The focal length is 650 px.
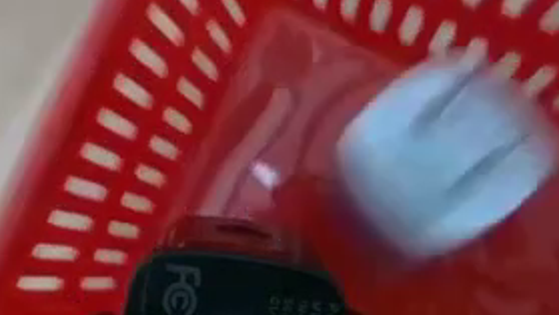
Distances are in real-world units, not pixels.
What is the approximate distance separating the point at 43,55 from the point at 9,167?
3.1 cm

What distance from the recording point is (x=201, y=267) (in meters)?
0.091

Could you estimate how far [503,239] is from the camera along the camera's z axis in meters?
0.158

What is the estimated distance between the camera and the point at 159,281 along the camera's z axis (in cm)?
9.0

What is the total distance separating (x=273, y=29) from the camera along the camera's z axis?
16.3cm

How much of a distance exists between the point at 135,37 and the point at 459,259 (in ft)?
0.295

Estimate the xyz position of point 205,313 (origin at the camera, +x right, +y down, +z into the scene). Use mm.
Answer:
(-11, 22, 91)

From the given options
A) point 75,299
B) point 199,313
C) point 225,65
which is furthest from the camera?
point 225,65

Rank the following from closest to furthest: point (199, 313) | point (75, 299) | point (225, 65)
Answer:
1. point (199, 313)
2. point (75, 299)
3. point (225, 65)

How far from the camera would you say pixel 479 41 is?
0.144m

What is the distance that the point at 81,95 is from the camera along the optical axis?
0.111m

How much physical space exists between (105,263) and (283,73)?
6.3 cm

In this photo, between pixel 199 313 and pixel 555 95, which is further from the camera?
pixel 555 95

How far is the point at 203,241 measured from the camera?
9.9cm

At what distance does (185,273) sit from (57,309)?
5.4 centimetres

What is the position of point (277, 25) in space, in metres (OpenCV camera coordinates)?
(-0.001, -0.032, 0.163)

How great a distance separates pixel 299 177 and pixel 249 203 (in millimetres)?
14

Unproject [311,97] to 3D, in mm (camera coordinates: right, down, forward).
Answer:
(7, -14, 163)

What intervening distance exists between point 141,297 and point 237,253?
15 millimetres

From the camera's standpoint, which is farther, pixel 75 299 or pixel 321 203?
pixel 321 203

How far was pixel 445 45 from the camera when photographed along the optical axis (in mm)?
150

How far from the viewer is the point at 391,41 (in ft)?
0.514

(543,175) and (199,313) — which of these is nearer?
(199,313)
